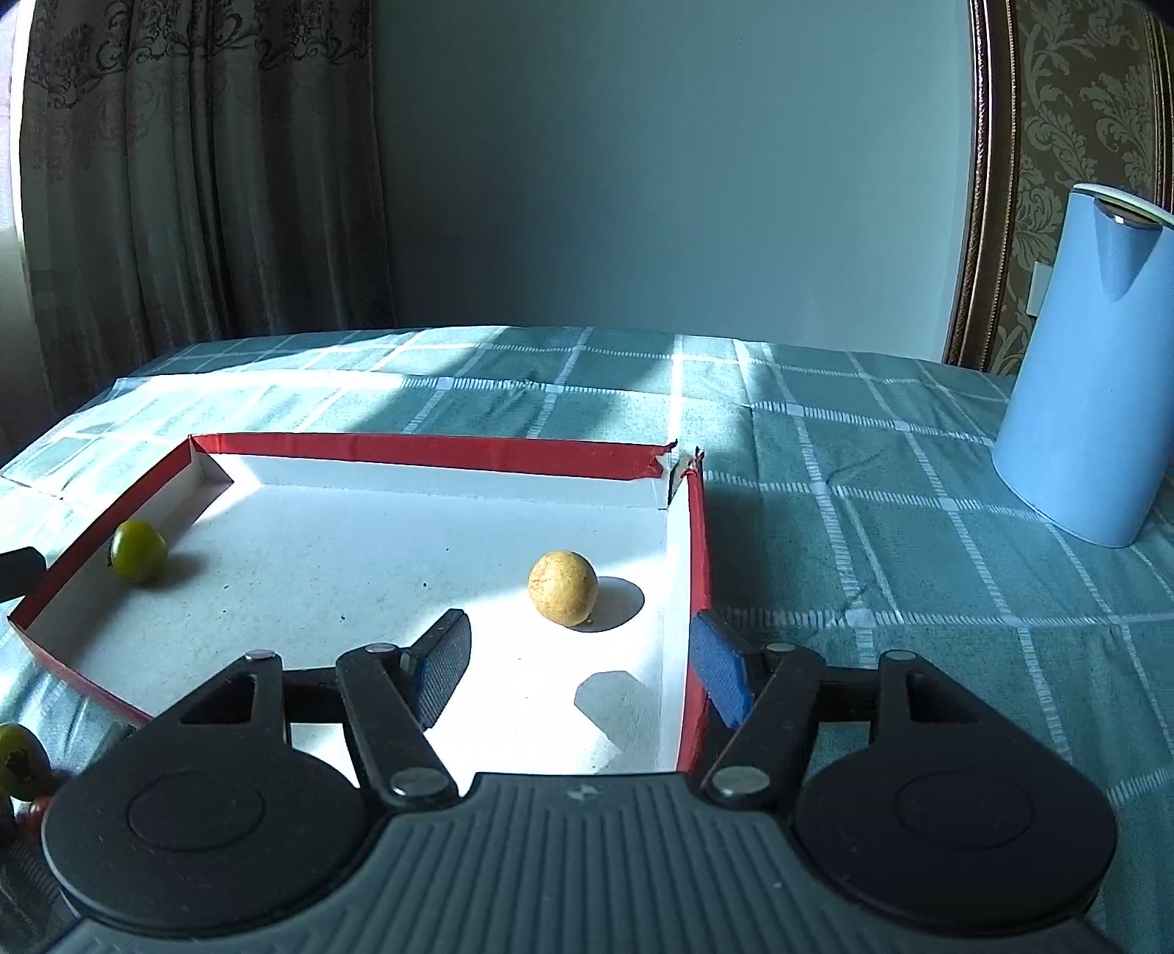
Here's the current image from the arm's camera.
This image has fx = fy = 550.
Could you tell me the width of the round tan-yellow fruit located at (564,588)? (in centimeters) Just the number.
2.8
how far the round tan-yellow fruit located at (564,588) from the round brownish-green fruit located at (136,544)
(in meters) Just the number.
0.230
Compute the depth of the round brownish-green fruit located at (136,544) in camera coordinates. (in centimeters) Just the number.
22.1
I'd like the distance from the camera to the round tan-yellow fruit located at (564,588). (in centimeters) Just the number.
21.1
